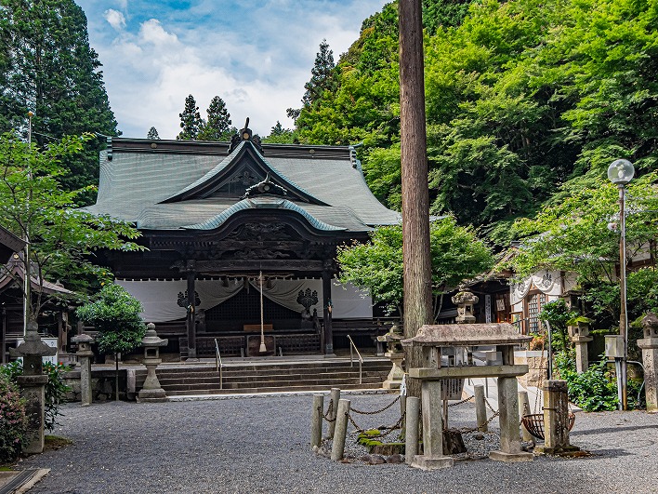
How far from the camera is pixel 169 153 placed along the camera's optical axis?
27.5 m

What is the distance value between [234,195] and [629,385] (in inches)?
594

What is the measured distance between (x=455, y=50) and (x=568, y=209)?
1545 centimetres

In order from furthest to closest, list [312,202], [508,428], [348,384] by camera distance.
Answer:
[312,202]
[348,384]
[508,428]

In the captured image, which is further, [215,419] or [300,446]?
[215,419]

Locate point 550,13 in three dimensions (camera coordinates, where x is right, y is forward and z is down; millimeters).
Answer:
(9154, 28815, -9633)

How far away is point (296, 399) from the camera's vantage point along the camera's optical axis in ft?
49.2

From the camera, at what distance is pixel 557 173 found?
27191 millimetres

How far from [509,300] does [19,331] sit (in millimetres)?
14371

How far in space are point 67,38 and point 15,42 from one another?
8.26 feet

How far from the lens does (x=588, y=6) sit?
24.5m

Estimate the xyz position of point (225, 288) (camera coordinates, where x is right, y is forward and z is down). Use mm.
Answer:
(-3336, 22538, 1347)

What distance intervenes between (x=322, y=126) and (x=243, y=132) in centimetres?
1185

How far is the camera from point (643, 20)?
70.5 ft

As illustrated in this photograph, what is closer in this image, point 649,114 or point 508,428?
point 508,428

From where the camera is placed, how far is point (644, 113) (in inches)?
911

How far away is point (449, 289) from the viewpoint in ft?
62.0

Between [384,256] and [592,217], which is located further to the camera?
[384,256]

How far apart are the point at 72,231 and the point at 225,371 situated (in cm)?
596

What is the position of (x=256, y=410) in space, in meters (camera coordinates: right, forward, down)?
(-1.38, 13.20, 3.09)

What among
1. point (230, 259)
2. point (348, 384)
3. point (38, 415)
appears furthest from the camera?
point (230, 259)

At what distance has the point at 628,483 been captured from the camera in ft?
21.0

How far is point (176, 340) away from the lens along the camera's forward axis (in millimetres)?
21454
